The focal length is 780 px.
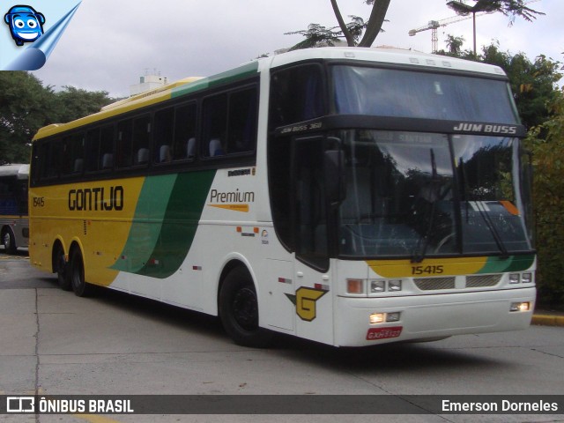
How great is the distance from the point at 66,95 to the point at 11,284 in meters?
42.6

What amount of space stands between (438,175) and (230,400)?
3.29m

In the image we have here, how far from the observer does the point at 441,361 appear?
949 centimetres

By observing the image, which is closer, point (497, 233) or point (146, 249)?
point (497, 233)

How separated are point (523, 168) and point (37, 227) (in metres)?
12.9

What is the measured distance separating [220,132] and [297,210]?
2.26 metres

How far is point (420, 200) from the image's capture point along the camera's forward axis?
840 centimetres

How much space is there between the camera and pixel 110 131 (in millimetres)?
14430

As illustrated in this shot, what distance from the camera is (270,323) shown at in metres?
9.37

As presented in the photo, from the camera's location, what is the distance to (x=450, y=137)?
8.67 meters

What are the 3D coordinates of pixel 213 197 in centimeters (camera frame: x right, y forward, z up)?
(-94, 1069, 19)

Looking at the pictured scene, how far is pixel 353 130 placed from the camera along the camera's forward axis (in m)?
8.22

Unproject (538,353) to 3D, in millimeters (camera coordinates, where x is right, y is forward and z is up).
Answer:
(3339, 10172, -1856)

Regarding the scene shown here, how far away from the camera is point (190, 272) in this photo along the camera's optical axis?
1135 centimetres

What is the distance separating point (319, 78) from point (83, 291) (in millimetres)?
9344

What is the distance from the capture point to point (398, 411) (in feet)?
23.1

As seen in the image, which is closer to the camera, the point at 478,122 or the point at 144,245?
the point at 478,122

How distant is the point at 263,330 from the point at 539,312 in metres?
6.35

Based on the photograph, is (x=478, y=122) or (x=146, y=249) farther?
(x=146, y=249)

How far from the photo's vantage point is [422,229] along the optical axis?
8.37 meters

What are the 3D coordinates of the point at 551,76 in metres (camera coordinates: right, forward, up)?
(5.20, 15.07, 2.61)

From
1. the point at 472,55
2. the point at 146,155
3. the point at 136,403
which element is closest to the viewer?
the point at 136,403

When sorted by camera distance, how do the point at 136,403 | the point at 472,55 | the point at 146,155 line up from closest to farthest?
the point at 136,403, the point at 146,155, the point at 472,55
